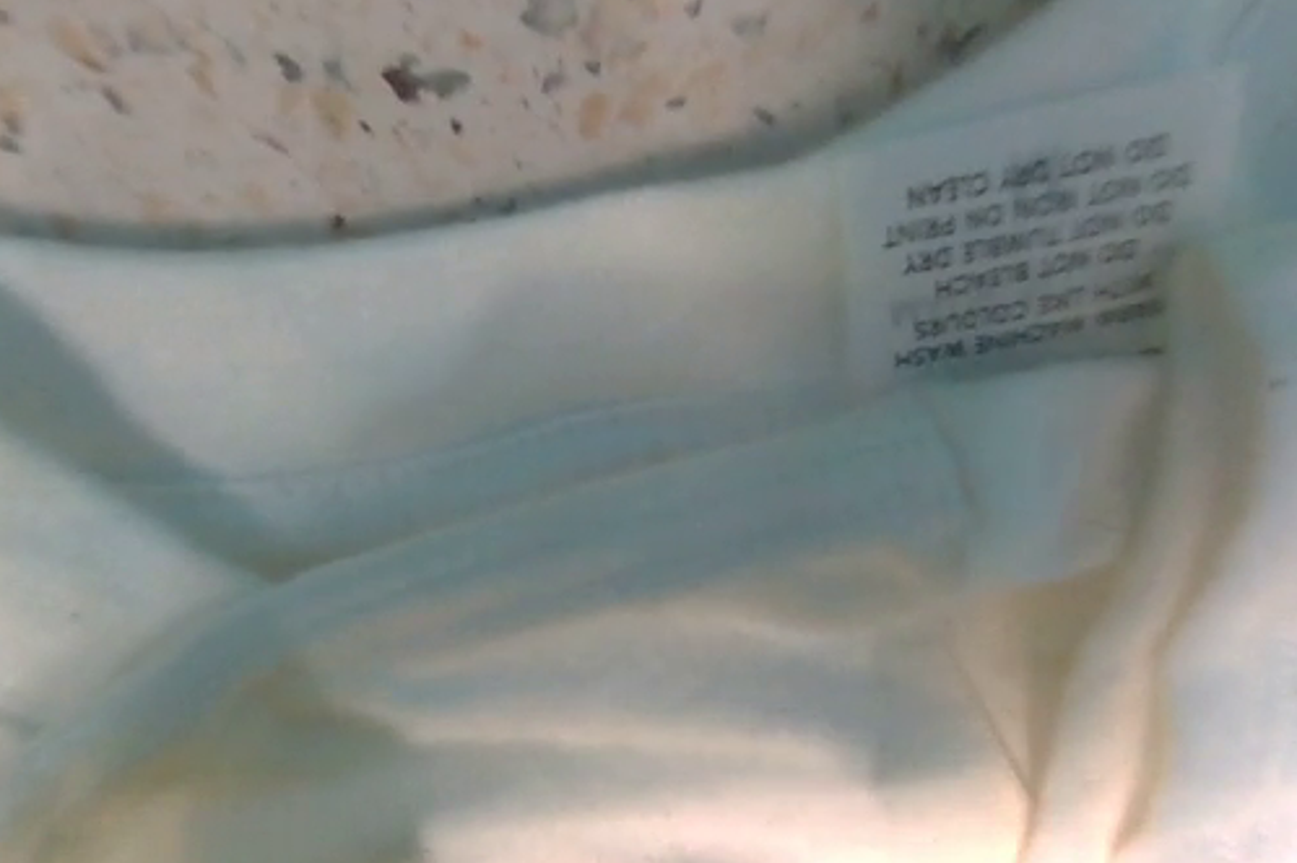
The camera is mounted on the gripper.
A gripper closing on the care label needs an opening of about 2.2 centimetres.
